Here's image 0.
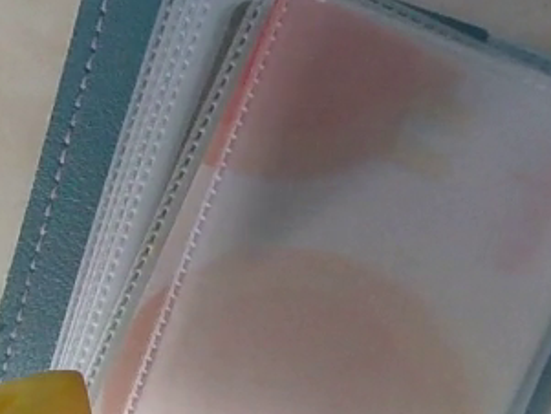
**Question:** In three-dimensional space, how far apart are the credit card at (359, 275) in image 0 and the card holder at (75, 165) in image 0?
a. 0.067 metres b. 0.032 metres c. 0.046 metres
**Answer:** c.

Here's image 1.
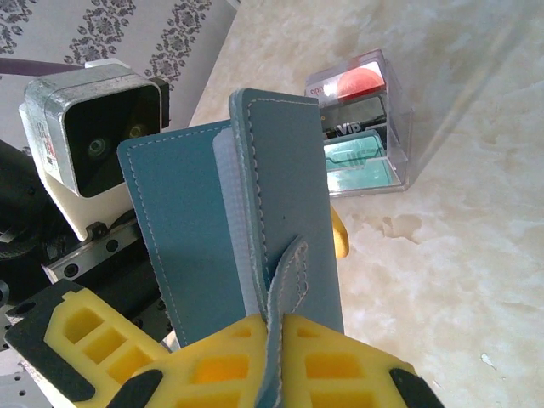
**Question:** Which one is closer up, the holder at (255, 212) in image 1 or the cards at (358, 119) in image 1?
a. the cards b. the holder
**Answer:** b.

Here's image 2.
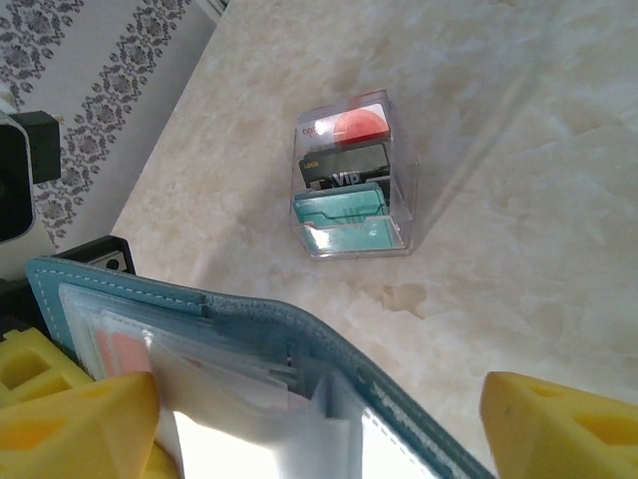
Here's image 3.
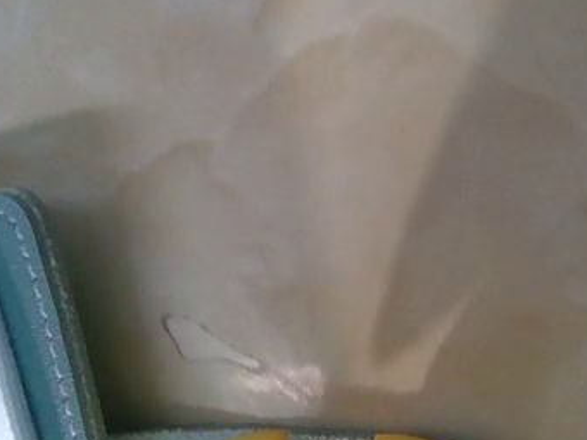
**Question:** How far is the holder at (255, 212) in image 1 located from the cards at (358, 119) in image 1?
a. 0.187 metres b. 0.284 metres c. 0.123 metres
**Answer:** b.

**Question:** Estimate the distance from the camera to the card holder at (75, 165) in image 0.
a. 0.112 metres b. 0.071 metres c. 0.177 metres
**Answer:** a.

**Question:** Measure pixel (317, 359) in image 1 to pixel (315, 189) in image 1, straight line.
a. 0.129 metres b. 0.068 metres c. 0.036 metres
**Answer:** b.

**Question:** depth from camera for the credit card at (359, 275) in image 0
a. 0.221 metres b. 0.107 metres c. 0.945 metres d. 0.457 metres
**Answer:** b.

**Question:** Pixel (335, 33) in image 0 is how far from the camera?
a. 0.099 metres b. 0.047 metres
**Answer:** a.

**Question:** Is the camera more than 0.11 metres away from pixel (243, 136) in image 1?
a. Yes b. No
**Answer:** b.

